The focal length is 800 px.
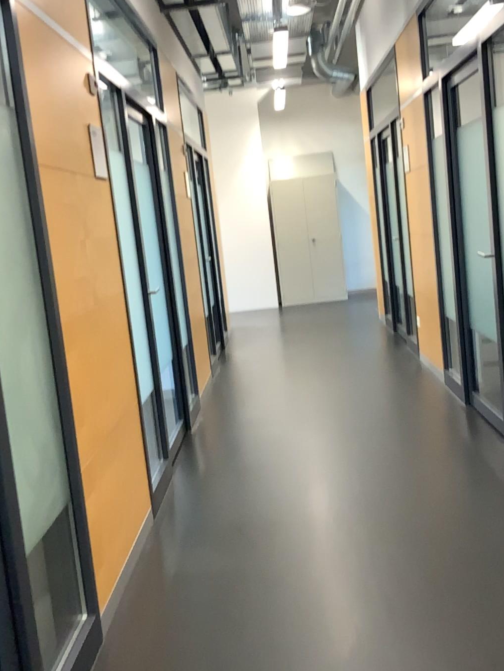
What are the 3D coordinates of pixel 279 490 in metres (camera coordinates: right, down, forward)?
(0.13, 0.76, 3.94)

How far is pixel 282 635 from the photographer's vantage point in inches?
102

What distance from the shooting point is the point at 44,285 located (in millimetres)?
2509

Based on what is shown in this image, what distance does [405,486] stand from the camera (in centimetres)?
381

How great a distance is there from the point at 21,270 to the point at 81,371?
0.52 meters

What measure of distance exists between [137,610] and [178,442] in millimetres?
1836

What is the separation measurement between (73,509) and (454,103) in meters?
3.24

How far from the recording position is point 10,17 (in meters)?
2.42

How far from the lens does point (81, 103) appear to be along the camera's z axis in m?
3.17

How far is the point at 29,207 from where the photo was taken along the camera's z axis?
2445 mm

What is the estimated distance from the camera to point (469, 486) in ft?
12.3

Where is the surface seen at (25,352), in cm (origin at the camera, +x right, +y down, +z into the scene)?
(-66, 5, 232)

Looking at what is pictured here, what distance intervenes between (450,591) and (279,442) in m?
2.07

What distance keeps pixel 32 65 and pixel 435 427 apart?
3205 mm

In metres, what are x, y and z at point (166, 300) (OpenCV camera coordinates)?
(-0.49, -0.20, 4.58)

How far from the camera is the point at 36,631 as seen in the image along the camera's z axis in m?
2.10

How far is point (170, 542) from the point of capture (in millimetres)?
3457
